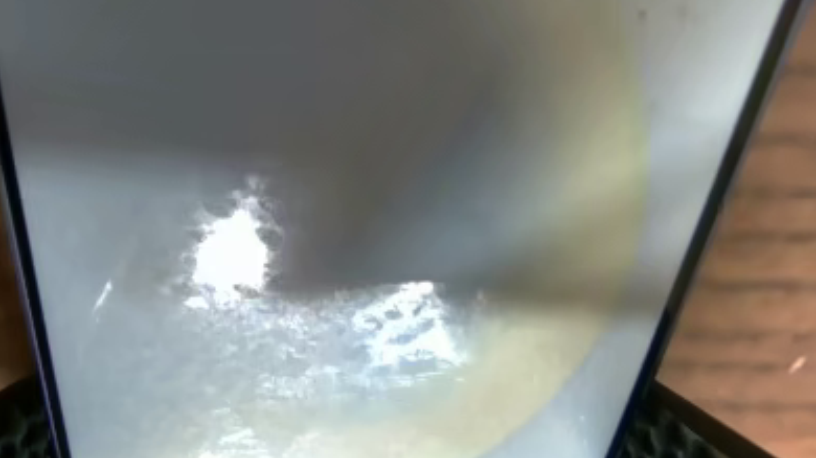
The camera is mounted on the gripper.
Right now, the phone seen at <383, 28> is 5.7 centimeters from the gripper tips.
